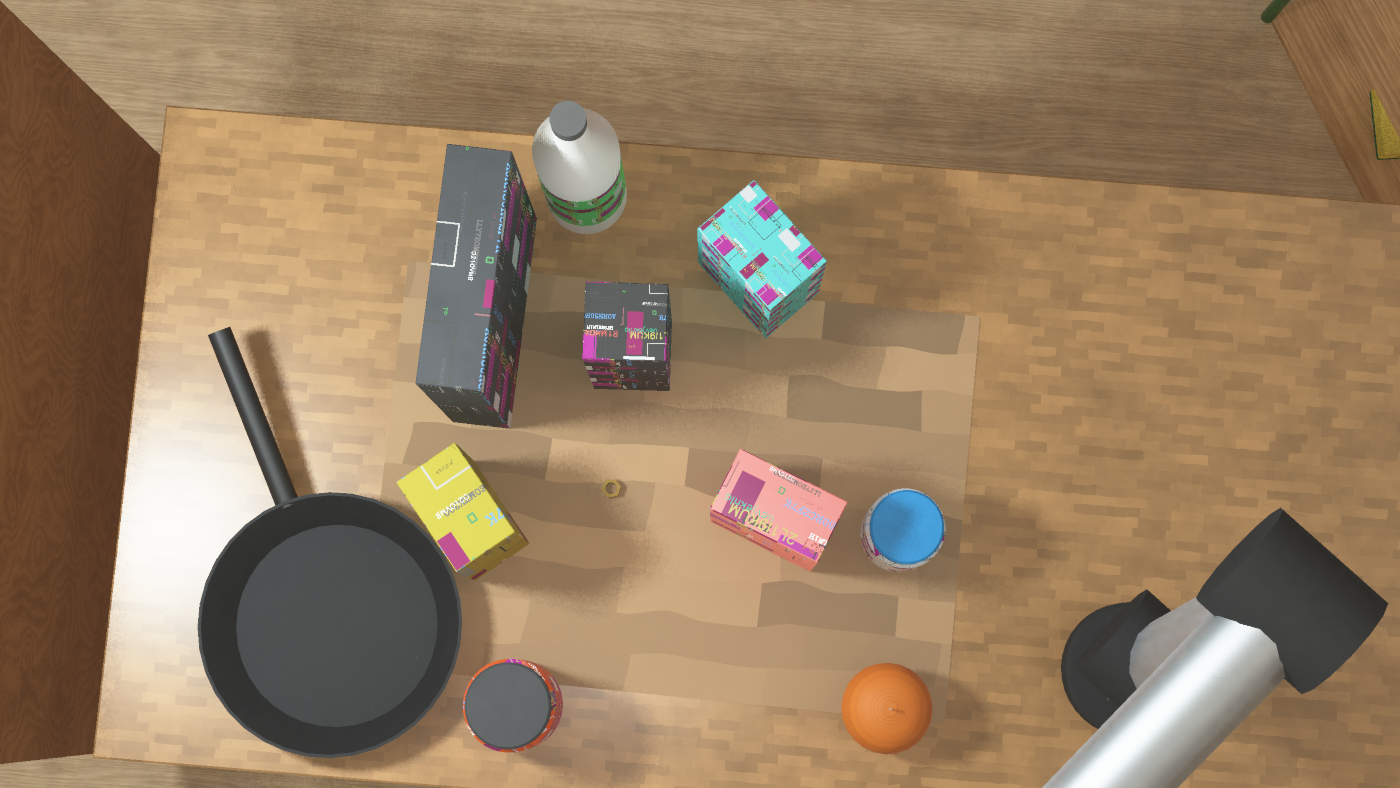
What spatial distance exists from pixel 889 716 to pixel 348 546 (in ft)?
1.72

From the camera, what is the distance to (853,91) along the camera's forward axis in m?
2.99

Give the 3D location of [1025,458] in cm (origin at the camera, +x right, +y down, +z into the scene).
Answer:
(30.3, 6.0, 219.1)

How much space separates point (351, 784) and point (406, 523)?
2.754ft

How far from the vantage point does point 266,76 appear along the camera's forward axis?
9.829 ft

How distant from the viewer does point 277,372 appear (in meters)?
2.20

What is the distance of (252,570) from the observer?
85.62 inches

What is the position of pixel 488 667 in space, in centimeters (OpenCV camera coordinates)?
(-18.4, 23.8, 204.7)

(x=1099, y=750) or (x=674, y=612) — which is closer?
(x=1099, y=750)

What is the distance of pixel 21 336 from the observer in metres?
2.08

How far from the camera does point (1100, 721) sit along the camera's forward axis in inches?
83.72

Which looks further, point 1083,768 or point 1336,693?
point 1336,693

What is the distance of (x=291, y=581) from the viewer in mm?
2175

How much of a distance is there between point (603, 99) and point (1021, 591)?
1073 mm

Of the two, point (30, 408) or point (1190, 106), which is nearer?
point (30, 408)

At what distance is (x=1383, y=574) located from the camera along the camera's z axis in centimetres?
217.7

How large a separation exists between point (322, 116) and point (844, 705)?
1241 mm
